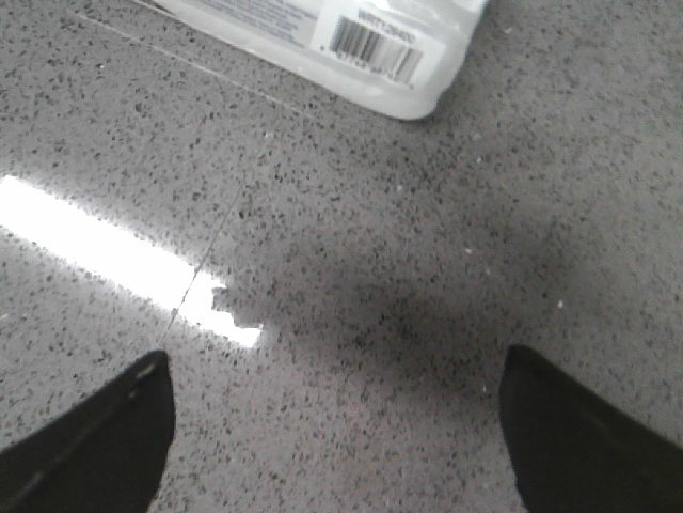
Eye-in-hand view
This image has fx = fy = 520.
Please tell me whether the spot at (254,360) or the spot at (510,436) is farther from the camera. The spot at (254,360), it's more distant.
how far apart the spot at (254,360) and the spot at (268,148) Around 100 millimetres, point to point.
Compute the depth of the spot at (316,195) in camera coordinates. About 248 millimetres from the camera.
is the spot at (459,88) further away than 170 millimetres from cam
Yes or no? Yes
